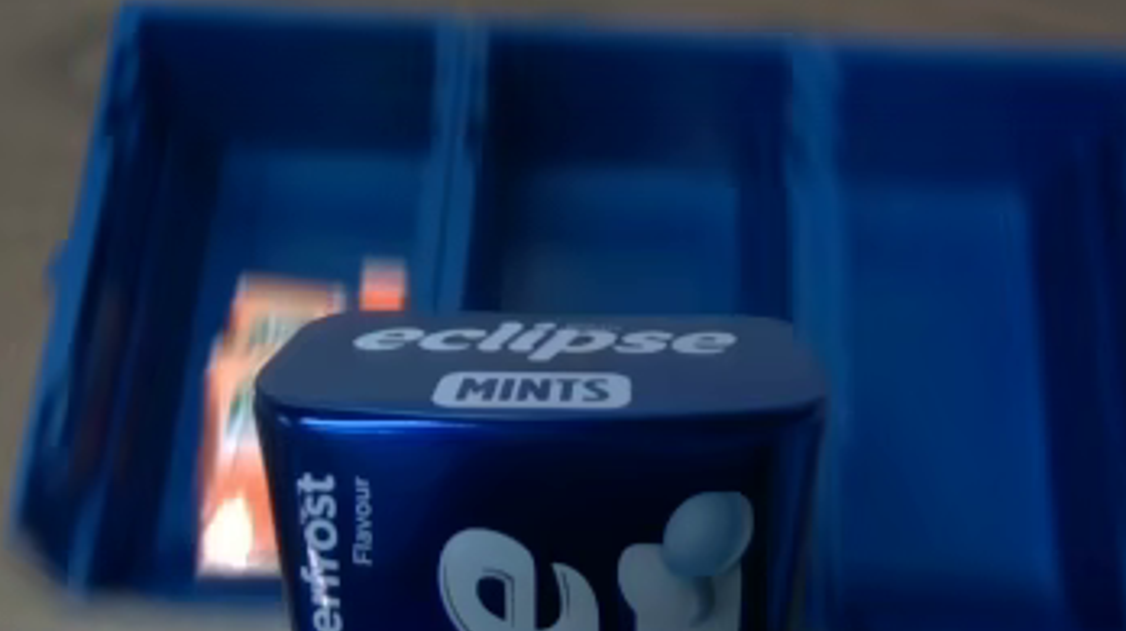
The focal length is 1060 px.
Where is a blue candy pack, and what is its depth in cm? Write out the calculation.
Pixel: (545, 470)
Endpoints: (289, 600), (797, 600)
Apparent size = 797 - 289 = 508 px
Actual size ≈ 3.2 cm
Depth = focal length * actual size / apparent size = 1060 * 3.2 / 508 = 6.7 cm
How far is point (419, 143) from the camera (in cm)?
36.3
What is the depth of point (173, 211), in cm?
31.9
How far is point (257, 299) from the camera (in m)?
0.341
